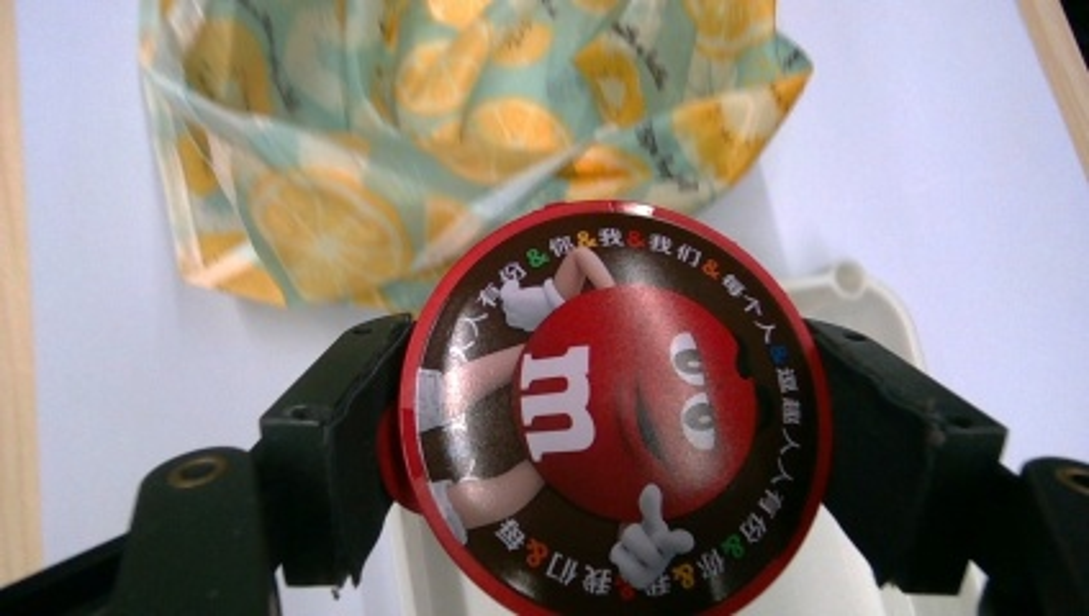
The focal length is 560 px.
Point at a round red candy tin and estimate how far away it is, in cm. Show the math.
Pixel: (615, 417)
Opposite edges: (401, 408), (828, 408)
Size in pixels = 828 - 401 = 427 px
True size ≈ 6.1 cm
Depth = focal length · true size / size in pixels = 560 · 6.1 / 427 = 8.0 cm
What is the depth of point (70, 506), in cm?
19.1
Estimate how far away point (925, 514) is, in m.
0.066
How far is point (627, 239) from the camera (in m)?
0.083
